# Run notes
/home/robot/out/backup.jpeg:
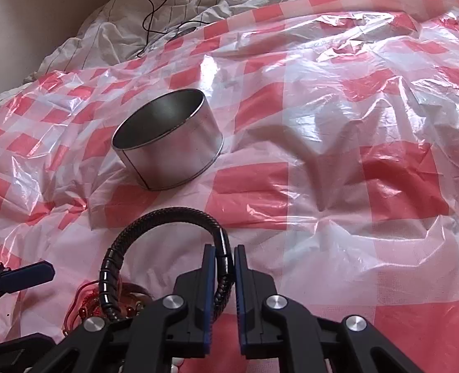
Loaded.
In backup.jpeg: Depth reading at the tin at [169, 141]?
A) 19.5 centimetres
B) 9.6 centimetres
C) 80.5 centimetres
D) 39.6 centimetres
A
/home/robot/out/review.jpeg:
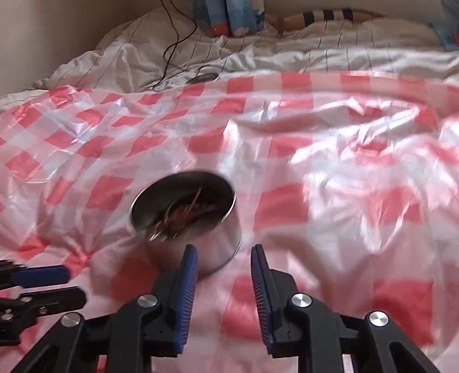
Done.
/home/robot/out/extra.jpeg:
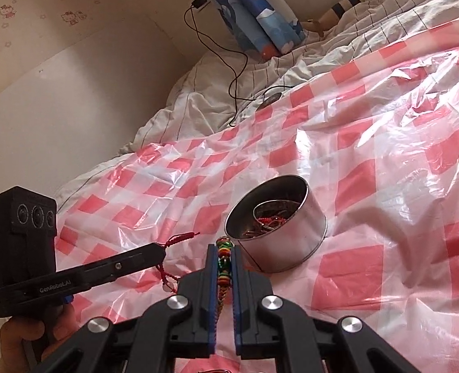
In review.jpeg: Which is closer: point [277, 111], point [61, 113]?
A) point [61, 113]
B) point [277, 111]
B
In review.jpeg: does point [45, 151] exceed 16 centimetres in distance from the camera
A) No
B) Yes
B
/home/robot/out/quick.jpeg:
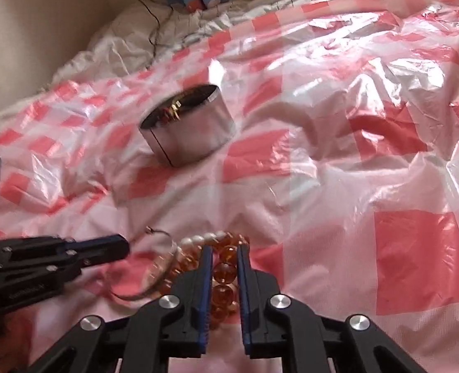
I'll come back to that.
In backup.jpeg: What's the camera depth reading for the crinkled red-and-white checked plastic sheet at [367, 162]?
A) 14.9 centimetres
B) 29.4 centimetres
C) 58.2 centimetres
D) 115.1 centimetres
A
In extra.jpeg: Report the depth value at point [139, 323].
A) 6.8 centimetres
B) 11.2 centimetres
A
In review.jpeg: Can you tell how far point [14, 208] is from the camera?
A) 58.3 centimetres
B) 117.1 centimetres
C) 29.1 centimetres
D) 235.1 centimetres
C
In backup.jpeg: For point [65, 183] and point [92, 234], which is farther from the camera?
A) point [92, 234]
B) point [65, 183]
B
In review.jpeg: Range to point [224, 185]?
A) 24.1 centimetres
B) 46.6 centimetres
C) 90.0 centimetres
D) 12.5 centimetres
A
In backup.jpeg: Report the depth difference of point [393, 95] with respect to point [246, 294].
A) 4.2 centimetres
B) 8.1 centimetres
B
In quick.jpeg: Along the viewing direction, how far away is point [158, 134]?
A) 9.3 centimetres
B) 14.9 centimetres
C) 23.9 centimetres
C
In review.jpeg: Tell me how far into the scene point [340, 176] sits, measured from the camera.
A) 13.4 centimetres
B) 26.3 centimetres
B
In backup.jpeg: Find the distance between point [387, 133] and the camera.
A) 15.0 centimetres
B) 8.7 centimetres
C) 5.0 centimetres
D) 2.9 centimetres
A
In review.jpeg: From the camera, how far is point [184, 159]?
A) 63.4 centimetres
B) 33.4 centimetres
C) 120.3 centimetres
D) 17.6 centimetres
B
